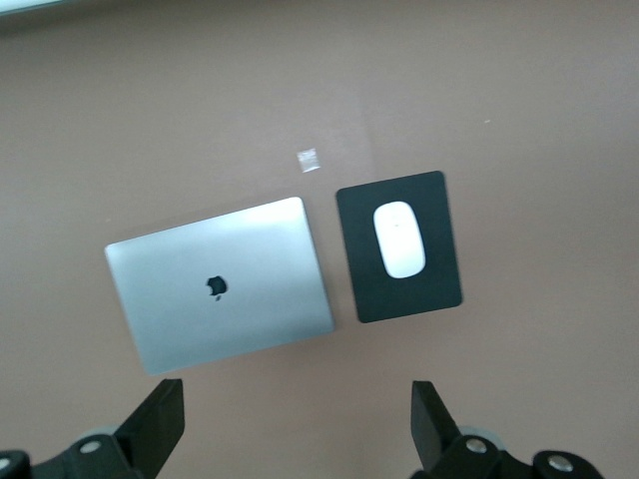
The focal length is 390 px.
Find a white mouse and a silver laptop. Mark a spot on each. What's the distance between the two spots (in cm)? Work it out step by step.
White mouse: at (397, 234), depth ≈ 57.3 cm
Silver laptop: at (223, 286), depth ≈ 57.6 cm
Difference in the image plane ≈ 27.1 cm
Depth difference = 57.6 − 57.3 = 0.3 cm
Distance = √(difference in the image plane² + depth difference²) = √(27.1² + 0.3²) = 27.1 cm
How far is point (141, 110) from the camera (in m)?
0.56
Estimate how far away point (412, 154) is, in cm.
56.0
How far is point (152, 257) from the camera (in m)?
0.57
